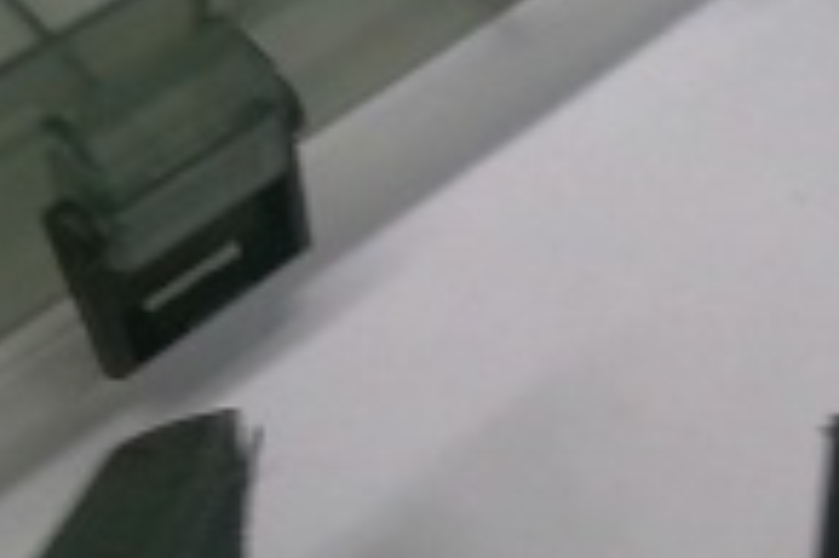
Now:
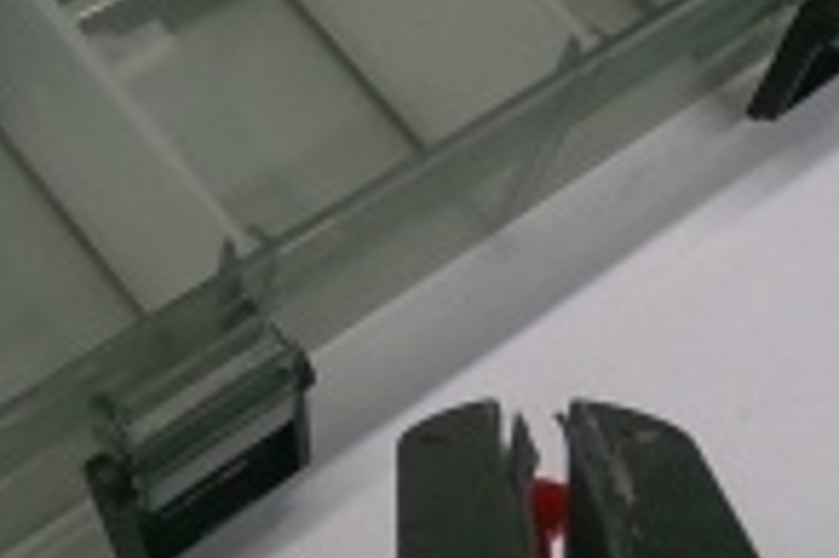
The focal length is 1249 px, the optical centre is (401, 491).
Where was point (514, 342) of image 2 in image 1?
[534, 131]
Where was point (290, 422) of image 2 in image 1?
[281, 178]
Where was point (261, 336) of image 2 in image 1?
[236, 48]
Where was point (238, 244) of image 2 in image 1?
out of view
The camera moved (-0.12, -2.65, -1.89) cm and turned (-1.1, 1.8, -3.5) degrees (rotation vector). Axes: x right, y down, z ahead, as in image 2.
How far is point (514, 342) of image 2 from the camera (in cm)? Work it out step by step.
Same point in image 1: (534, 131)
Lens distortion: small
With the camera's turn undone = (534, 131) rotated by (1.1, -1.8, 3.5) degrees = (518, 114)
Shift in y = 114 - 342 = -228 px
Pixels from centre = 114 - 491 = -377 px
Depth = (focal length × move down - pixels from centre × move ahead) / shift = (1249 × (-2.65) - (-377) × (-1.89)) / (-228) = (-3309.85 - 712.53) / (-228) = -4022.38 / (-228) = 17.6 cm
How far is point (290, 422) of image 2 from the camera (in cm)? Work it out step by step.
Same point in image 1: (281, 178)
Lens distortion: small
With the camera's turn undone = (281, 178) rotated by (1.1, -1.8, 3.5) degrees = (261, 143)
Shift in y = 143 - 422 = -279 px
Pixels from centre = 143 - 491 = -348 px
Depth = (focal length × move down - pixels from centre × move ahead) / shift = (1249 × (-2.65) - (-348) × (-1.89)) / (-279) = (-3309.85 - 657.72) / (-279) = -3967.57 / (-279) = 14.2 cm
